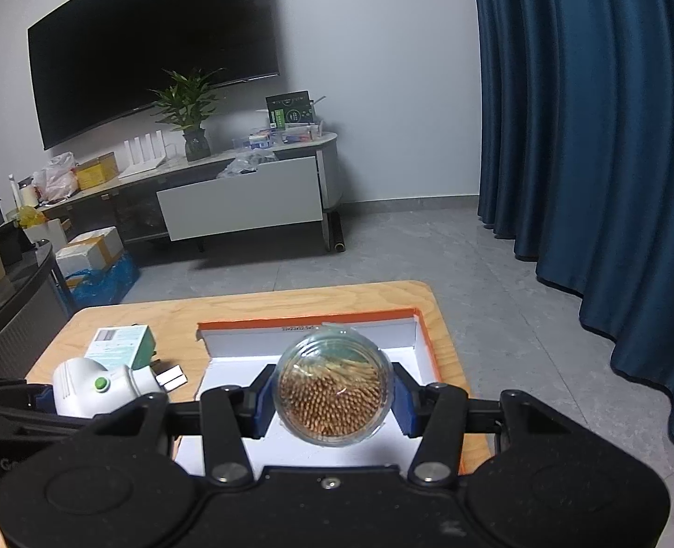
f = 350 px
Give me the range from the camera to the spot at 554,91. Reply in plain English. From the viewpoint of this photo, the spot at 554,91 is 0.87 metres away.
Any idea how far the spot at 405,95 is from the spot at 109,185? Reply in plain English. distance from the spot at 405,95 to the spot at 109,185 is roughly 1.40 metres
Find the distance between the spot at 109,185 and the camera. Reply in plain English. The spot at 109,185 has a depth from the camera of 1.27 metres.
